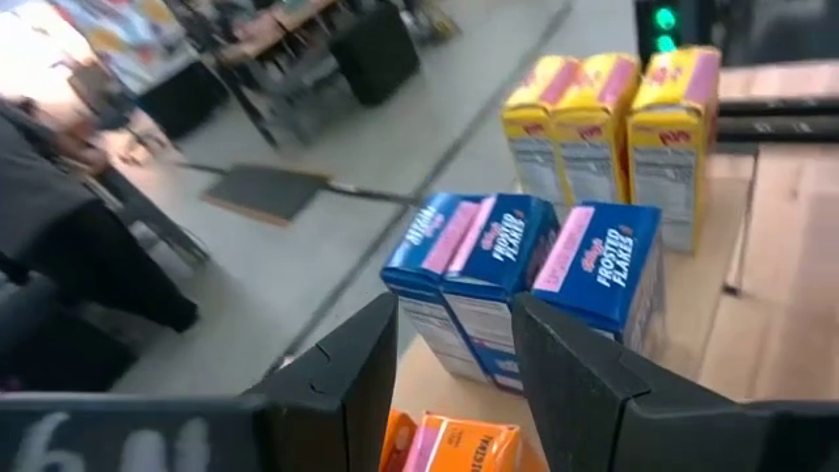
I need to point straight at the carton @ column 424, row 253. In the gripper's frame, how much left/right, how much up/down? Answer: 1.0 centimeters left; 3.3 centimeters down
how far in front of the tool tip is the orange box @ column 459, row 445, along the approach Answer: around 2.6 centimeters
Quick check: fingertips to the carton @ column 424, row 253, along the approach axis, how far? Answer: around 12.4 centimeters
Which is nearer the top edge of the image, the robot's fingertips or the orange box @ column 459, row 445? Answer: the robot's fingertips
